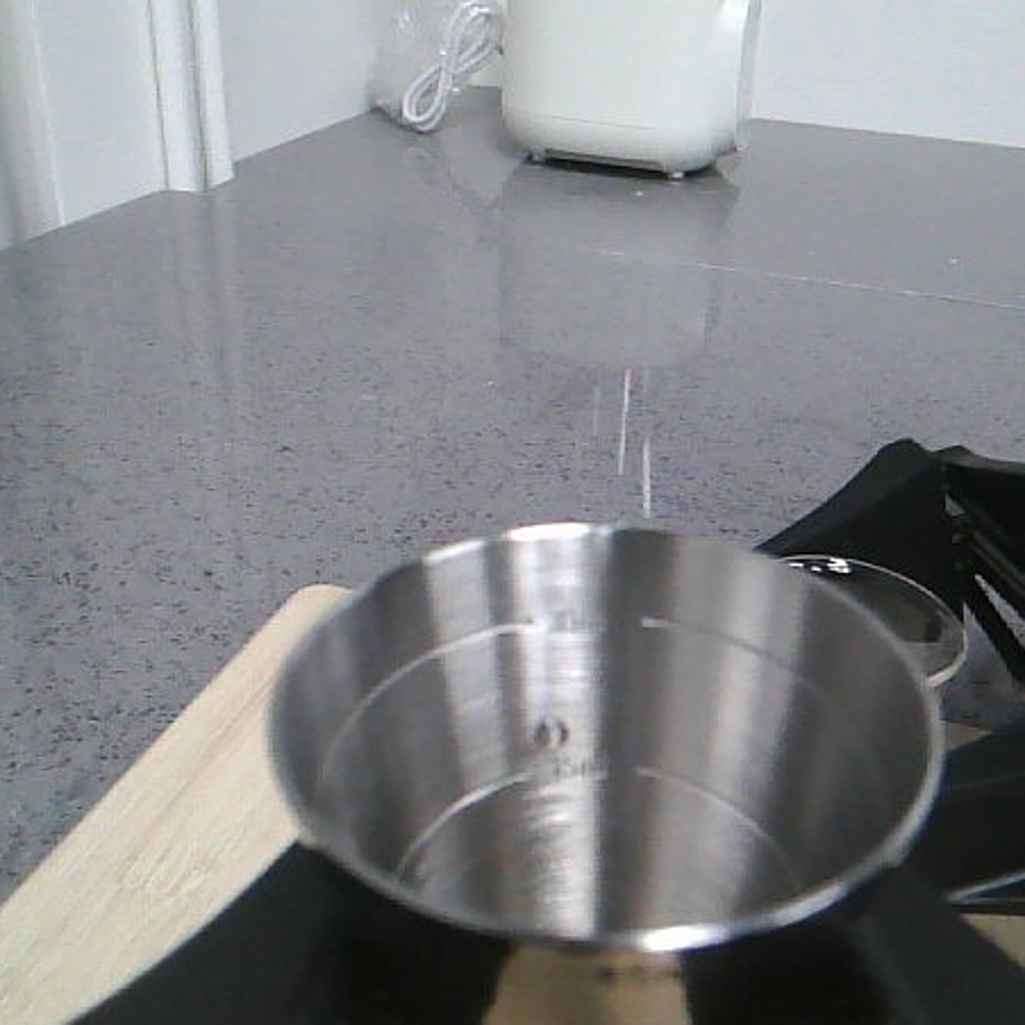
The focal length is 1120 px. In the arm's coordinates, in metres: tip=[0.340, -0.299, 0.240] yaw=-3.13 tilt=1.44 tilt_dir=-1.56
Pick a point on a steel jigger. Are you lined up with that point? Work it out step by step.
Steel jigger: pixel (601, 739)
Spot straight below the gripper: (586, 818)
Gap right in the image ≈ 0.001 m
Gap up in the image ≈ -0.006 m (as if seen from straight overhead; perspective puts the point's pixel above the landing spot)
Image right, in the arm's axes = (cos(yaw), sin(yaw)) = (cos(-3.13), sin(-3.13)) = (-1.000, -0.012)
Image up, in the arm's axes = (-sin(yaw), cos(yaw)) = (0.012, -1.000)
Move = gap right × image right + gap up × image up = 0.001 × (-1.000, -0.012) + (-0.006) × (0.012, -1.000) = (-0.001, 0.006) m
Target = tip + move = (0.340, -0.299) + (-0.001, 0.006) = (0.339, -0.293) m
Distance to move = √((-0.001)² + 0.006²) = 0.006 m
Lined up (within 0.02 m)? 0.006 < 0.02, so yes
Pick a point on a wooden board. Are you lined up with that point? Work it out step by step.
Wooden board: pixel (112, 910)
Spot straight below the gripper: (586, 818)
Gap right in the image ≈ -0.092 m
Gap up in the image ≈ 0.079 m (as if seen from straight overhead; perspective puts the point's pixel below the landing spot)
Image right, in the arm's axes = (cos(yaw), sin(yaw)) = (cos(-3.13), sin(-3.13)) = (-1.000, -0.012)
Image up, in the arm's axes = (-sin(yaw), cos(yaw)) = (0.012, -1.000)
Move = gap right × image right + gap up × image up = -0.092 × (-1.000, -0.012) + 0.079 × (0.012, -1.000) = (0.093, -0.078) m
Target = tip + move = (0.340, -0.299) + (0.093, -0.078) = (0.433, -0.377) m
Distance to move = √(0.093² + (-0.078)²) = 0.121 m
Lined up (within 0.02 m)? 0.121 ≥ 0.02, so no
